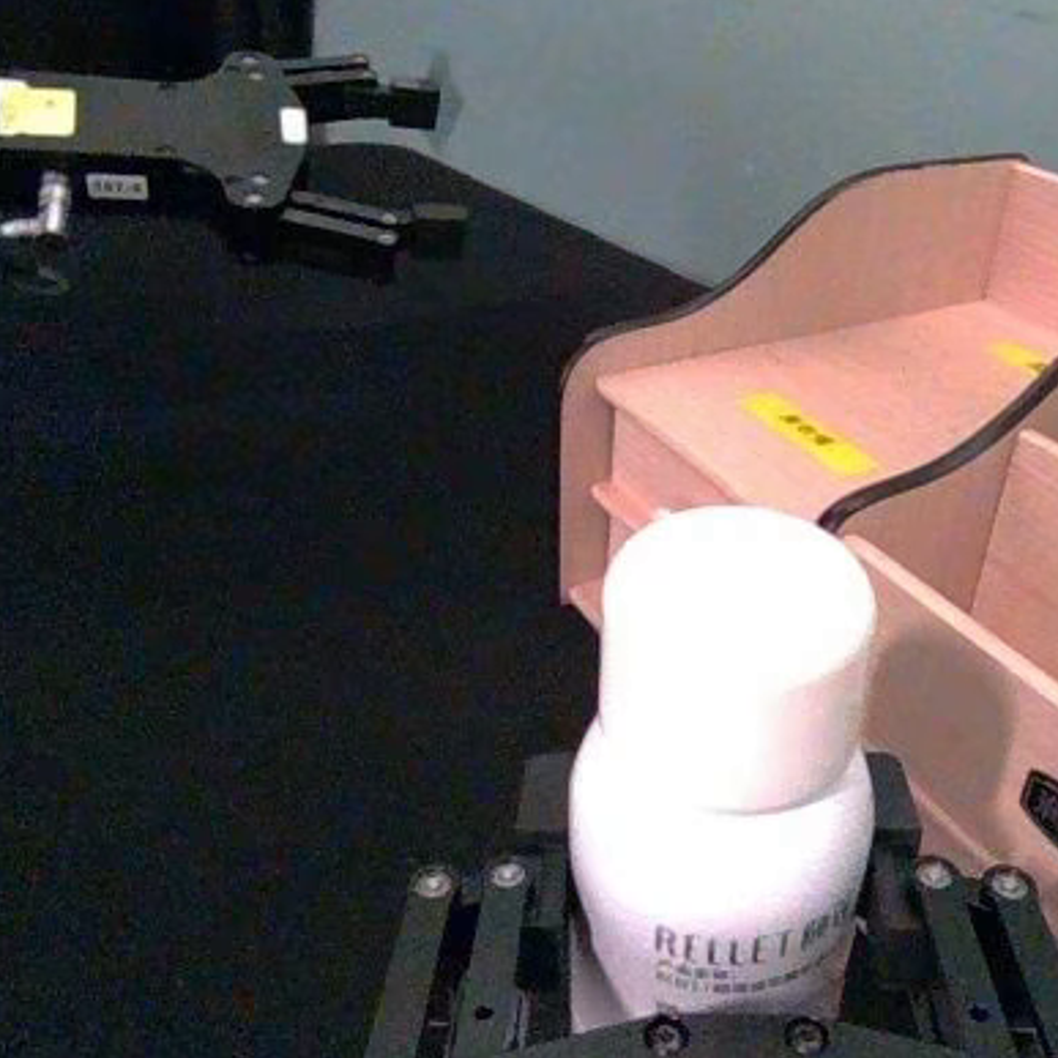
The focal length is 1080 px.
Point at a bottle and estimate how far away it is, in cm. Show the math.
Position in the image: (720, 816)
Edges: (575, 768), (865, 768)
Size in the image = 865 - 575 = 290 px
True size ≈ 3.7 cm
Depth = focal length × true size / size in the image = 1080 × 3.7 / 290 = 13.8 cm
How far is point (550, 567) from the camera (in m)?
0.386
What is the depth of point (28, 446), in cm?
43.3
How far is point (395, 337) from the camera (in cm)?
54.8
